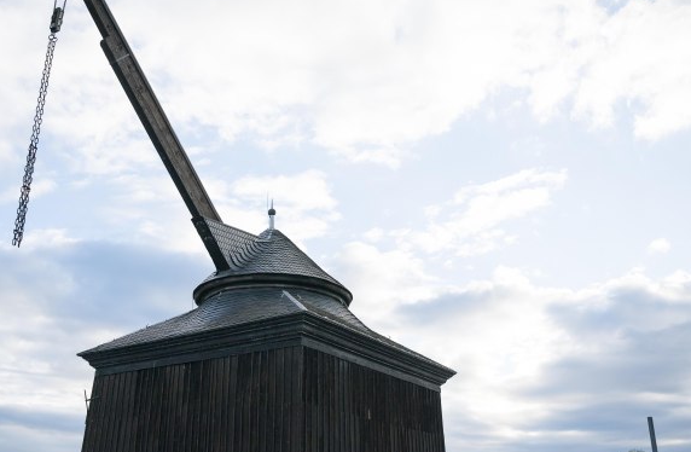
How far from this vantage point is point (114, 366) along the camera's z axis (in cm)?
2009

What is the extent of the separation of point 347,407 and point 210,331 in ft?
14.5

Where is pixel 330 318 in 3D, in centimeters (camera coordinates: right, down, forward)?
(-44, 263, 1817)

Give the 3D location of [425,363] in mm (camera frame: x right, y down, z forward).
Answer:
(2725, 4706, 22103)

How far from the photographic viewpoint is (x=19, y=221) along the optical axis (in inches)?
700

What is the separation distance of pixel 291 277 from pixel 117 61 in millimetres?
8830

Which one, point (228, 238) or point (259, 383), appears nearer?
point (259, 383)

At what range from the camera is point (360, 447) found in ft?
59.0

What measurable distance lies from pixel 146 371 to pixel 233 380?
3.55m

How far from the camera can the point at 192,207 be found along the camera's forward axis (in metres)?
21.5

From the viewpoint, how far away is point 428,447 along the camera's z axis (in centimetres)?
2154

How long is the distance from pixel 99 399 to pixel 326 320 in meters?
8.41

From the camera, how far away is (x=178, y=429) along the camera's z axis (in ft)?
58.7

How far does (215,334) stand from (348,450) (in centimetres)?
493

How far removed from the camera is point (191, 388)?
18.2 m

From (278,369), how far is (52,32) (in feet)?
41.9

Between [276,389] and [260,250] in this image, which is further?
[260,250]

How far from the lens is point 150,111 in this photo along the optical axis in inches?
815

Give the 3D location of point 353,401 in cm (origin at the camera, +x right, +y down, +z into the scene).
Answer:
(21, 502, 1823)

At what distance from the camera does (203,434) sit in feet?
57.1

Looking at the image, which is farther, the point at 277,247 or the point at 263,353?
the point at 277,247
